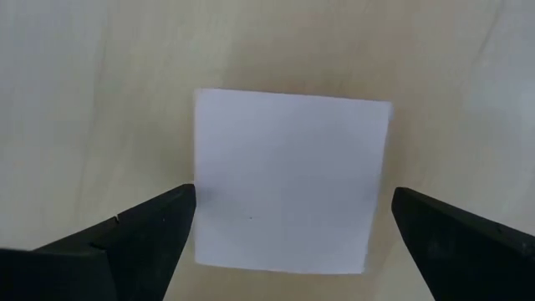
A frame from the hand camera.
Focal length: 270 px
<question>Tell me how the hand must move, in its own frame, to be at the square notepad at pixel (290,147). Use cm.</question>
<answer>Should be 0.1cm left, 1.8cm up and 1.5cm forward.</answer>
